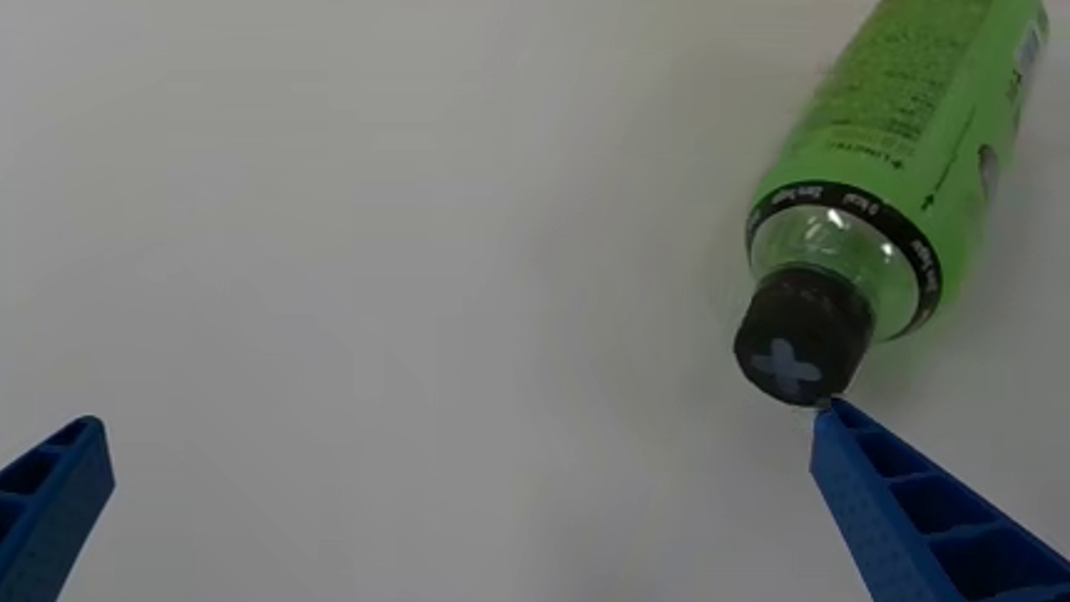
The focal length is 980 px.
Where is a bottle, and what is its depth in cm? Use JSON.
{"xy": [884, 190], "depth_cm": 26.1}
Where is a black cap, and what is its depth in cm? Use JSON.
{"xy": [797, 334], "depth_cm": 24.6}
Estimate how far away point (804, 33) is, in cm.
43.9
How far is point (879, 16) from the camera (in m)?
0.350
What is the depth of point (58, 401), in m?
0.276
